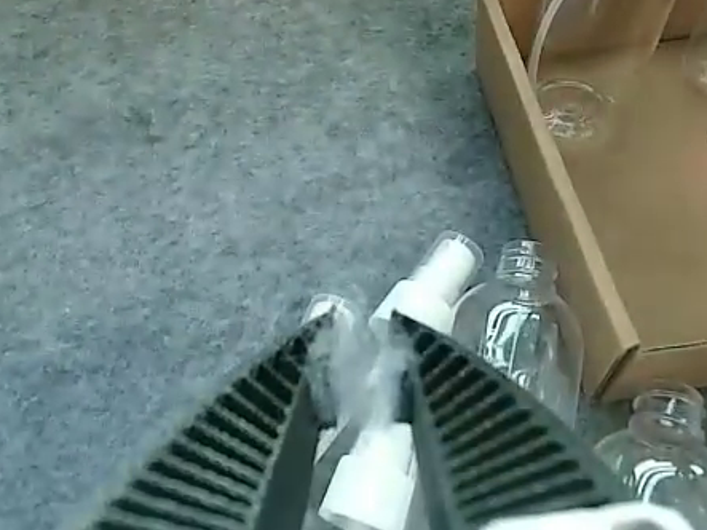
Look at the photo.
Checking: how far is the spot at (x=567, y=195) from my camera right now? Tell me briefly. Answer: Approximately 0.214 metres.
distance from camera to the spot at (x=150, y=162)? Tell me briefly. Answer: That's 0.280 metres.
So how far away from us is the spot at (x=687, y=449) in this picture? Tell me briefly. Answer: Roughly 0.192 metres.
